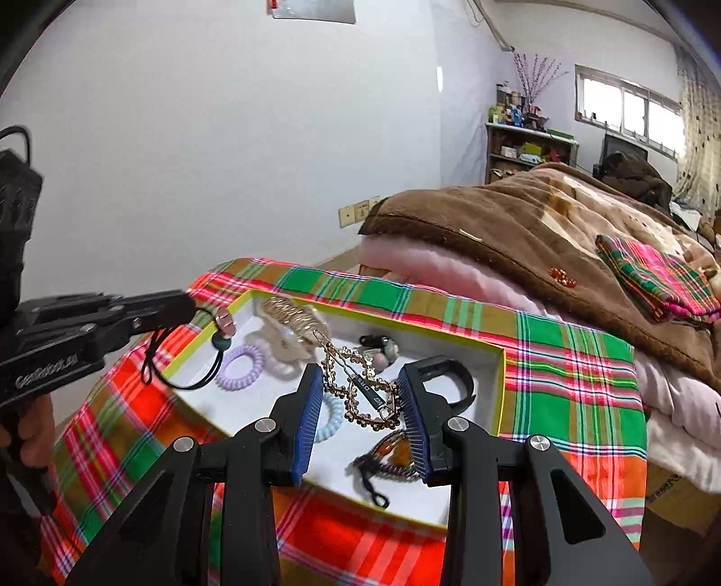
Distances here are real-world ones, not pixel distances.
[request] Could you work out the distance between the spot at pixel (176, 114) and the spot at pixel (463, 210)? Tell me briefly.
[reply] Approximately 84.6 cm.
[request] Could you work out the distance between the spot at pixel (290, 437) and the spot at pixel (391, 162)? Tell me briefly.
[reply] Approximately 138.8 cm.
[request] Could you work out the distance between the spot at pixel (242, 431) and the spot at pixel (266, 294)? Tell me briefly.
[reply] Approximately 24.4 cm.
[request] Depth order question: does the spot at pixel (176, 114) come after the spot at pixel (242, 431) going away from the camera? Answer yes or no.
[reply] Yes.
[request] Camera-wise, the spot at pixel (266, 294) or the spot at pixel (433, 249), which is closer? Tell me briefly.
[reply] The spot at pixel (266, 294), it seems.
